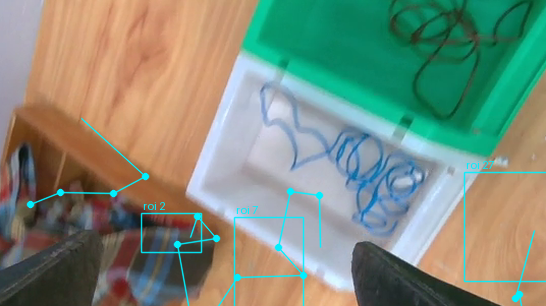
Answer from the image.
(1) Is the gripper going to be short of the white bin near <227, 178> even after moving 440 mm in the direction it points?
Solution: No
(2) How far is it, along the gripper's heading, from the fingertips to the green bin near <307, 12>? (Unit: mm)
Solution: 253 mm
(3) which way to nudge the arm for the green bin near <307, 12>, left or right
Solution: Right
